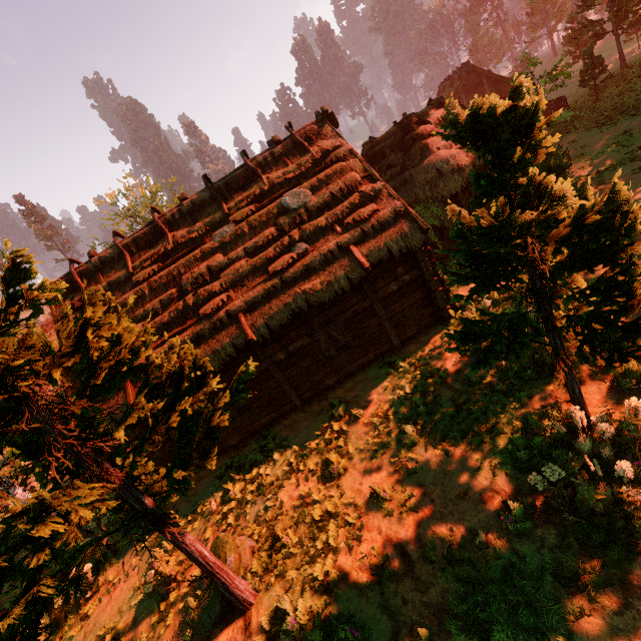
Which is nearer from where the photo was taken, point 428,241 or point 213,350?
point 213,350

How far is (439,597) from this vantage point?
5.11m

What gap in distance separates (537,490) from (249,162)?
1251cm

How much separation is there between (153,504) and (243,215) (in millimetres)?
8820

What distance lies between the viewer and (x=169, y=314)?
10.4 m

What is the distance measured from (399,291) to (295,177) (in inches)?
215

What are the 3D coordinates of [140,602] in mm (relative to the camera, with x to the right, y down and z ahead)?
(-4457, 6989, 7945)

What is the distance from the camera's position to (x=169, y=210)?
12.0m

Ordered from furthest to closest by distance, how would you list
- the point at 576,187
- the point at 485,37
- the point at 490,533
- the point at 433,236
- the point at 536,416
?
1. the point at 485,37
2. the point at 433,236
3. the point at 576,187
4. the point at 536,416
5. the point at 490,533

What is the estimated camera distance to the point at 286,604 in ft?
17.5

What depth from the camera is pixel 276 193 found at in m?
11.2

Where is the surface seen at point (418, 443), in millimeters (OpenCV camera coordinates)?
(2363, 2968, 7754)

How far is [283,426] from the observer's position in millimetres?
10867

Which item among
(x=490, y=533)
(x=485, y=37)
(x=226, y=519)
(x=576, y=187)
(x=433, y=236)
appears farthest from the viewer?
(x=485, y=37)

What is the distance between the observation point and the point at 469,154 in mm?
13469

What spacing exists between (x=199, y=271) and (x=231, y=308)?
1.97 m

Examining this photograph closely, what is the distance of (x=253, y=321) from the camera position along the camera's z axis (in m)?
9.76

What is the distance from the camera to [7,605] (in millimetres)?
10773

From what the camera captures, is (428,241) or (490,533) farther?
(428,241)

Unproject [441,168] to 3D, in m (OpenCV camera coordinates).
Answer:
(4.91, -6.17, 13.03)

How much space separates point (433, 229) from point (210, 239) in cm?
1020

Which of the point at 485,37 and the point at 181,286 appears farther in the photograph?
the point at 485,37

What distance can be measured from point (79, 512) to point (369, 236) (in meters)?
8.93
